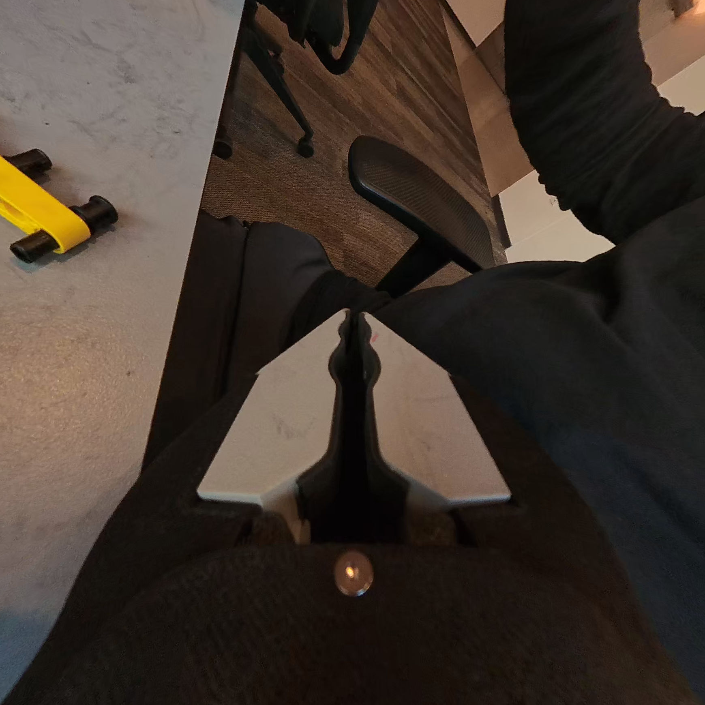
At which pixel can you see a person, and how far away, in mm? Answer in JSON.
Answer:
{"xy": [599, 377], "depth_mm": 137}

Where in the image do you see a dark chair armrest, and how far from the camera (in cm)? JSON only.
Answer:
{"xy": [418, 196], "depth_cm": 31.7}

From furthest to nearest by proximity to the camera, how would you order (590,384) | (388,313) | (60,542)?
(388,313), (590,384), (60,542)

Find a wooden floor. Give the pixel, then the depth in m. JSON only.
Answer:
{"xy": [410, 61], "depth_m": 2.604}

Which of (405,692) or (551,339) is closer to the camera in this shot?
(405,692)

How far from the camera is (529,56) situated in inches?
10.41

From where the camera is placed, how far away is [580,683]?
0.04m

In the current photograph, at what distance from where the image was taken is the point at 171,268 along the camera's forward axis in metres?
0.10

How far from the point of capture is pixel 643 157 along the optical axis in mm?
267

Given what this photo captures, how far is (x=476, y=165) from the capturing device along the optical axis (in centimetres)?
287.7

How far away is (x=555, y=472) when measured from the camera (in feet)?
0.23

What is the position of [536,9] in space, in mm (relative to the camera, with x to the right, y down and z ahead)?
(142, -263, 241)

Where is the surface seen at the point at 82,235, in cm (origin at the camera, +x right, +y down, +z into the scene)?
(-6.7, -2.9, 8.1)

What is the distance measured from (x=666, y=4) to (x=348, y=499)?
282.16 inches

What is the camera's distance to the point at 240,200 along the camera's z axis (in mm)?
1002

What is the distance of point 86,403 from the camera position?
3.00 inches

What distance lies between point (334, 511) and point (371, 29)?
3155mm

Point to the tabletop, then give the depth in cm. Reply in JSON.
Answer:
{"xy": [73, 377], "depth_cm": 7.6}

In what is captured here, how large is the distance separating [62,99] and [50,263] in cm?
5.5

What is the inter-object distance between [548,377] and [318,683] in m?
0.14

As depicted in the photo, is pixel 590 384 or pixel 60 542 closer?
pixel 60 542
